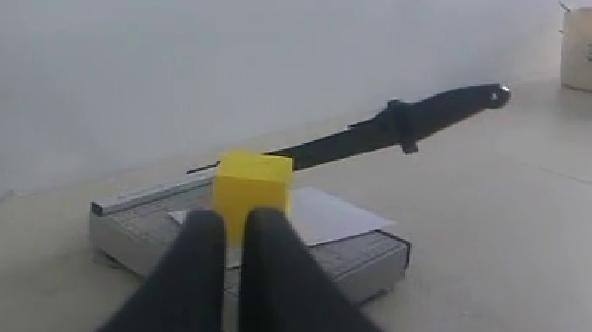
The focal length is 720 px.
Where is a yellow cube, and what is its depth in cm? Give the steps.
Position in the image: (250, 182)
Edge pixels: (212, 195), (288, 205)
Apparent span = sqrt((288 - 212)**2 + (205 - 195)**2) = 77 px
True span ~ 6.3 cm
Distance = focal length * true span / apparent span = 720 * 6.3 / 77 = 58.9 cm
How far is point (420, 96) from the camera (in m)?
1.209
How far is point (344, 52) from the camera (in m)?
1.058
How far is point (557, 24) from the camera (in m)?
1.463
